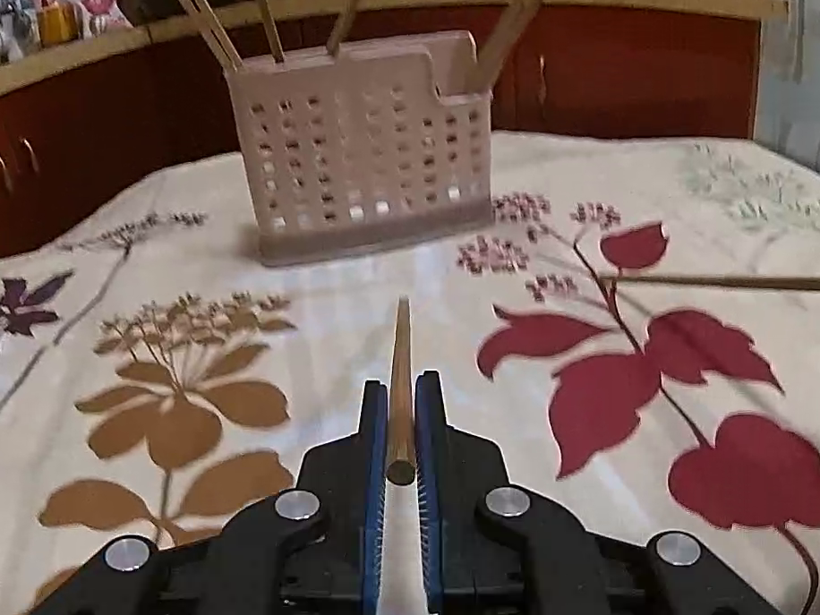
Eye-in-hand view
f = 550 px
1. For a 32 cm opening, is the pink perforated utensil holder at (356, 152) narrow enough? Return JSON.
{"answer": true}
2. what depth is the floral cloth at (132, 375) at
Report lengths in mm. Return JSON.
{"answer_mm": 298}
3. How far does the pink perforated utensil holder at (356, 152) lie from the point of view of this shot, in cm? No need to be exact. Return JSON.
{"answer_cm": 37}
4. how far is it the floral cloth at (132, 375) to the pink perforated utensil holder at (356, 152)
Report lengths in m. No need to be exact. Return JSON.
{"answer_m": 0.21}
